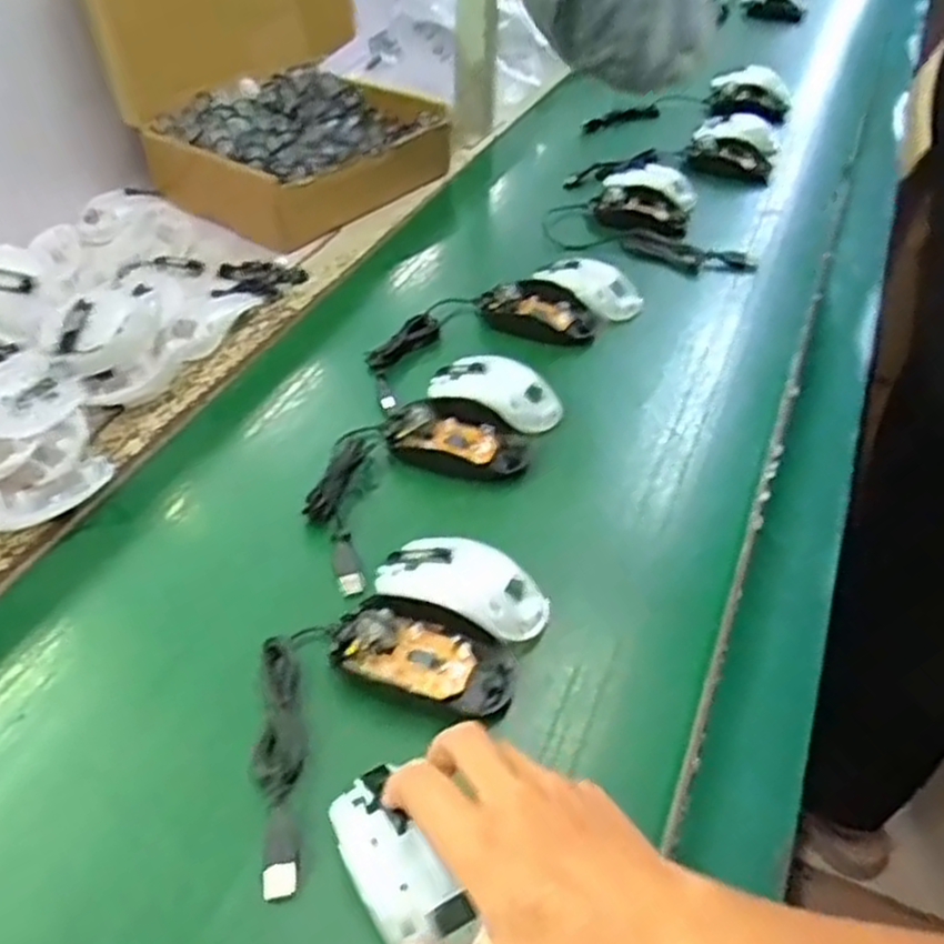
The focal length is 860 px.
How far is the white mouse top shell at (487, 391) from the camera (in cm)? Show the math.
Edge pixels: (431, 377), (563, 415)
True span ≈ 10.4 cm
Apparent span = √((563 − 431)² + (415 − 377)²) = 137 px
Depth = focal length × true span / apparent span = 860 × 10.4 / 137 = 65.3 cm
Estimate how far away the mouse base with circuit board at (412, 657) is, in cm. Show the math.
Edge pixels: (339, 621), (514, 685)
True span ≈ 10.5 cm
Apparent span = √((514 − 339)² + (685 − 621)²) = 186 px
Depth = focal length × true span / apparent span = 860 × 10.5 / 186 = 48.5 cm
